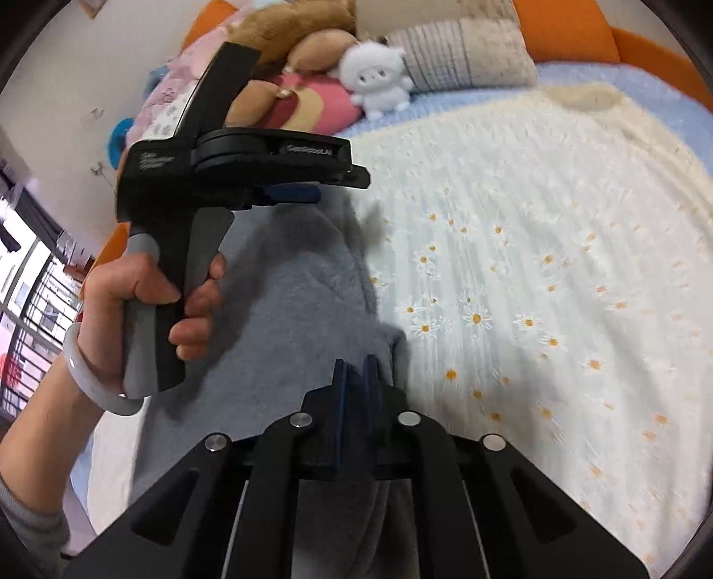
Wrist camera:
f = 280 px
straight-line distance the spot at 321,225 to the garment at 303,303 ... 7.1cm
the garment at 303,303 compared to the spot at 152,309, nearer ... the spot at 152,309
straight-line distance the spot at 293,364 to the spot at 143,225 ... 12.0cm
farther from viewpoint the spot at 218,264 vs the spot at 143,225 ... the spot at 218,264
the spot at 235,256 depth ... 21.9cm
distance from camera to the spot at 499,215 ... 18.1cm
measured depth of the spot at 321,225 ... 21.8cm
